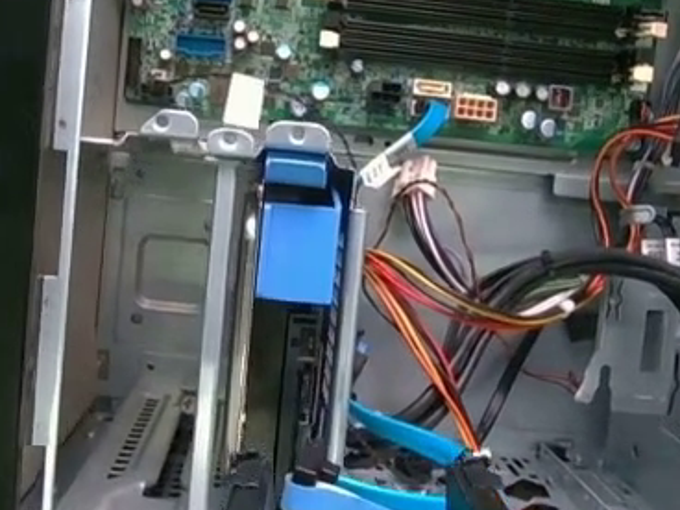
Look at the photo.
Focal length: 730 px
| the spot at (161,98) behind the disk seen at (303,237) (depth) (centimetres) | 13.2 |
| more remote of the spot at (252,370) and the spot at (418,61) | spot at (418,61) |
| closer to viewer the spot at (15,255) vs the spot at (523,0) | spot at (15,255) |
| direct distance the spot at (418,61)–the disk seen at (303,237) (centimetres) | 16.8 |
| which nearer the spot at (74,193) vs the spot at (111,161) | spot at (74,193) |
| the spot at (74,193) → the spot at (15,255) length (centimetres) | 2.2 |
